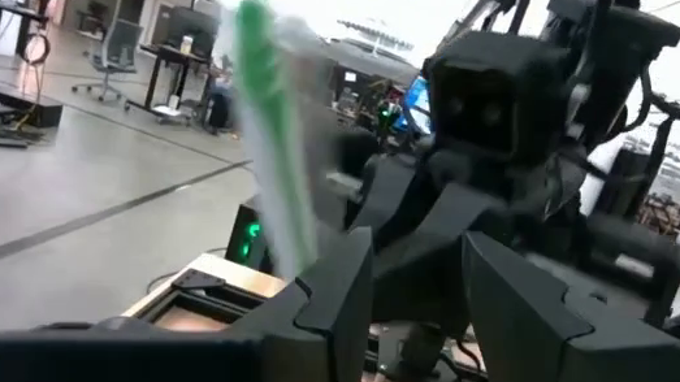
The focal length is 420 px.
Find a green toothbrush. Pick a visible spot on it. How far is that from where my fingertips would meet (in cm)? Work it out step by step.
Where the fingertips would meet: pixel (420, 255), depth: about 11.0 cm
Green toothbrush: pixel (267, 105), depth: about 9.5 cm
Forward = object depth - fingertip depth = 9.5 - 11.0 = -1.5 cm
Right of the fingertips: about -3.6 cm
Down from the fingertips: about -3.6 cm
Straight-line distance = sqrt(forward^2 + right^2 + down^2) = sqrt((-1.5)^2 + (-3.6)^2 + (-3.6)^2) = 5.3 cm
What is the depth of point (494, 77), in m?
0.17
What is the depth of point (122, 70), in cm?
536.4
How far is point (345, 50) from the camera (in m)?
5.17
